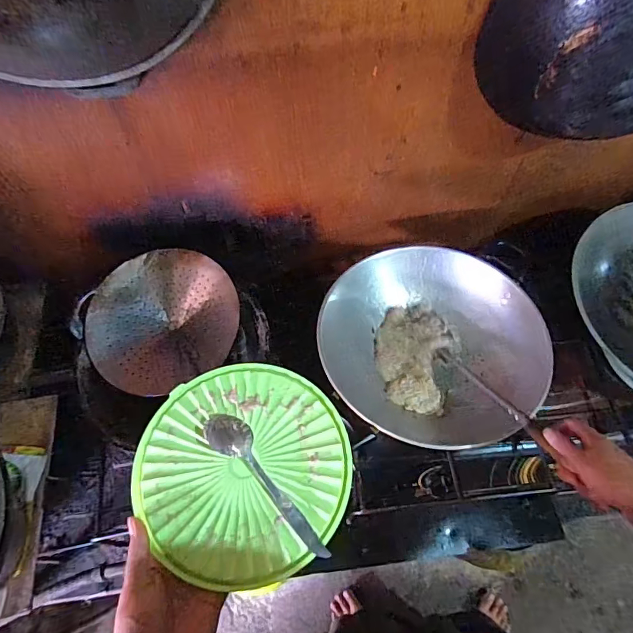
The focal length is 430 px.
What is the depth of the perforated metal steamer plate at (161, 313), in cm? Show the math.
Edge pixels: (83, 322), (239, 322)
True size across the view ≈ 26.7 cm
Size in the image = 239 - 83 = 156 px
Depth = focal length · true size / size in the image = 430 · 26.7 / 156 = 73.6 cm
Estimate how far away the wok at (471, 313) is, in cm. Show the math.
Edge pixels: (316, 347), (553, 347)
True size across the view ≈ 38.8 cm
Size in the image = 553 - 316 = 237 px
Depth = focal length · true size / size in the image = 430 · 38.8 / 237 = 70.4 cm
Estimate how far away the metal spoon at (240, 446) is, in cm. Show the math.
Edge pixels: (204, 423), (330, 554)
True size across the view ≈ 17.2 cm
Size in the image = √((330 - 204)² + (554 - 423)²) = 182 px
Depth = focal length · true size / size in the image = 430 · 17.2 / 182 = 40.6 cm
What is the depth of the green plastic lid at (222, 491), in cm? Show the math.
Edge pixels: (241, 364), (241, 591)
True size across the view ≈ 22.5 cm
Size in the image = 591 - 364 = 227 px
Depth = focal length · true size / size in the image = 430 · 22.5 / 227 = 42.6 cm
